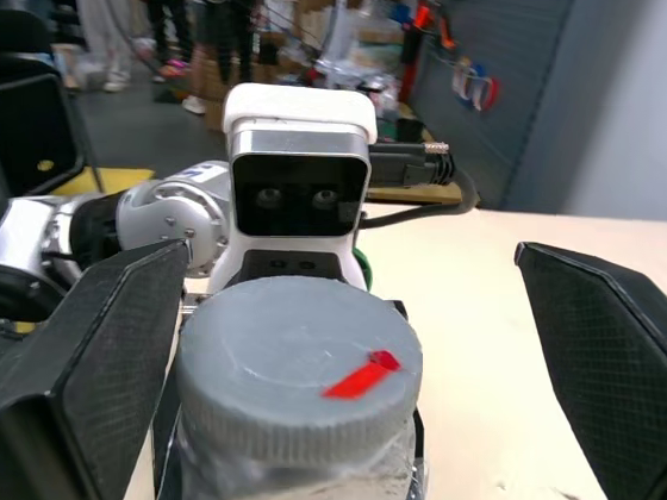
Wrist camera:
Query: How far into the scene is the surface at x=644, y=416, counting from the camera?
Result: 6.5 centimetres.
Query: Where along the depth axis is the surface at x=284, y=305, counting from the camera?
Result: 9.3 centimetres.
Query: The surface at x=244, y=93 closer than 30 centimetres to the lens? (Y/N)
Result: Y.
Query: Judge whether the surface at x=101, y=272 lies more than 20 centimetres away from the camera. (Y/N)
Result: N.
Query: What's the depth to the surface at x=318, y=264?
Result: 16.1 centimetres.
